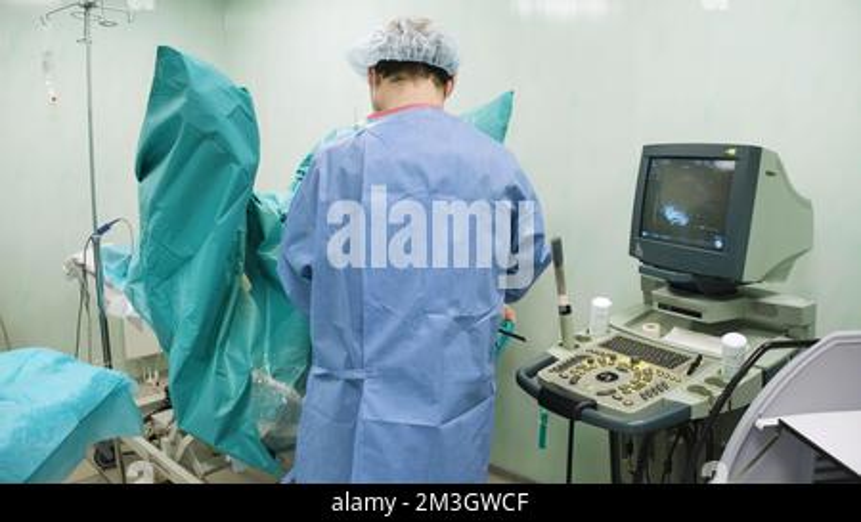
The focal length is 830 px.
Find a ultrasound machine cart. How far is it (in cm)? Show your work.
Pixel: (685, 297)
Opposite edges: (567, 480), (777, 159)
Span in the image = √((777 − 567)² + (480 − 159)²) = 384 px
True span ≈ 100.9 cm
Depth = focal length × true span / span in the image = 830 × 100.9 / 384 = 218.1 cm
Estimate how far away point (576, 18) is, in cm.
281.1
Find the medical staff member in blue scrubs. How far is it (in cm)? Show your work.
Pixel: (406, 276)
Opposite edges: (391, 478), (425, 20)
Span in the image = √((425 − 391)² + (478 − 20)²) = 459 px
True span ≈ 109.4 cm
Depth = focal length × true span / span in the image = 830 × 109.4 / 459 = 197.8 cm
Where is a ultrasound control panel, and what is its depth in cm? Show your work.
Pixel: (618, 373)
Opposite edges: (538, 377), (699, 362)
Span in the image = √((699 − 538)² + (377 − 362)²) = 162 px
True span ≈ 41.1 cm
Depth = focal length × true span / span in the image = 830 × 41.1 / 162 = 210.6 cm
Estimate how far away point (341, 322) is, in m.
1.967
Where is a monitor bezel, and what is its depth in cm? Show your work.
Pixel: (733, 224)
Opposite edges: (678, 272), (729, 146)
Span in the image = √((729 − 678)² + (272 − 146)²) = 136 px
True span ≈ 34.7 cm
Depth = focal length × true span / span in the image = 830 × 34.7 / 136 = 211.8 cm
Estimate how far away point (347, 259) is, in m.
1.964
